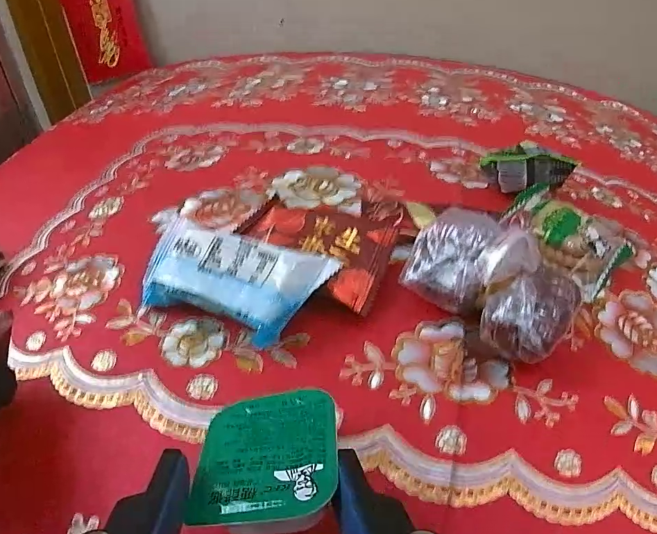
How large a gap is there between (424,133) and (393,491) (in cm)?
28.7

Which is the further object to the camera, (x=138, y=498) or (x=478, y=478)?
(x=478, y=478)

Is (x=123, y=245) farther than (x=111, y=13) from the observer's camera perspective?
No

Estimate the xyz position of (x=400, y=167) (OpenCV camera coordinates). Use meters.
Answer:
(0.051, -0.071, 0.293)

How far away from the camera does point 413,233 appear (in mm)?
218

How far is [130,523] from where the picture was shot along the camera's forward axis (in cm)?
7.0

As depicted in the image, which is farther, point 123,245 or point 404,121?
point 404,121

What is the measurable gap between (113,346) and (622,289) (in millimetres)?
270

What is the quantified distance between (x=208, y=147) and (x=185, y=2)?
0.427 m

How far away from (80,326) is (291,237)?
114 millimetres

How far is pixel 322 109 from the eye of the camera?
1.262ft

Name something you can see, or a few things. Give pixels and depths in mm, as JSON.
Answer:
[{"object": "green-lidded sauce cup", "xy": [270, 456], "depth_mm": 110}]

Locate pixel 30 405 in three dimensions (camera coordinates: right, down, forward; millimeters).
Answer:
(-134, 58, 151)

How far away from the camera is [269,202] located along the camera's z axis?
223 millimetres

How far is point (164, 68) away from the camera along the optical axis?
615 millimetres

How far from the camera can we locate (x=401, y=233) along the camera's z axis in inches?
8.51

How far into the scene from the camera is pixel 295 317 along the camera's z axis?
188 mm

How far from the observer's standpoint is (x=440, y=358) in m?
0.169
